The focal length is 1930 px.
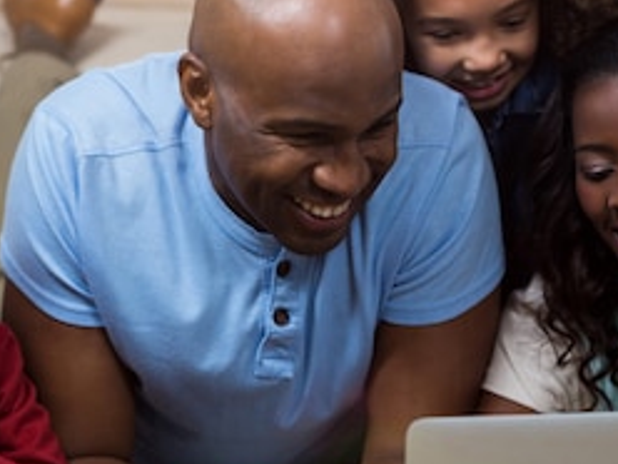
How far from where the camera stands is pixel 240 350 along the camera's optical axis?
1.73 metres

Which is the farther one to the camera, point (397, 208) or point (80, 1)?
point (80, 1)

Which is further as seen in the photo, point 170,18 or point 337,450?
point 170,18

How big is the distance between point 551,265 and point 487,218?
0.13 m

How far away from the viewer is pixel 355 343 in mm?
1756

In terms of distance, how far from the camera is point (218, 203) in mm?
1681

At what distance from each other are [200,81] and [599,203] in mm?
429

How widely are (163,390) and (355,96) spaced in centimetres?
44

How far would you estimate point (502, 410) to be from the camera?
183 cm

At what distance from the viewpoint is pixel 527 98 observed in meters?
2.02

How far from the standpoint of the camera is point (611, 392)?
1.88 meters

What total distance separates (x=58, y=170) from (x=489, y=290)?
41cm

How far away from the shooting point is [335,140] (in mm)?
1498

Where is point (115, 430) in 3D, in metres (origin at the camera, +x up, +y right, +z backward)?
(-0.19, -0.18, -1.83)

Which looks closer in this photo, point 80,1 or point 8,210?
point 8,210

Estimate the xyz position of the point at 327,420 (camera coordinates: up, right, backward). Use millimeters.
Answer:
(-179, 18, -1843)

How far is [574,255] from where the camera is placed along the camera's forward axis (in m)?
1.85

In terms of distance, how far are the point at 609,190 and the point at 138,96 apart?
44 cm

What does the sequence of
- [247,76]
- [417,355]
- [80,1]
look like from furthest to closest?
[80,1], [417,355], [247,76]

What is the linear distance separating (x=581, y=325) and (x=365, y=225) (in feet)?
0.87

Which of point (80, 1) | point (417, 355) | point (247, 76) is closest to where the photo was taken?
point (247, 76)

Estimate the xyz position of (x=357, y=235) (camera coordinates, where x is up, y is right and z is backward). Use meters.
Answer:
(0.00, 0.04, -1.71)

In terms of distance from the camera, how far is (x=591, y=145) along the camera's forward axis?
5.86 feet
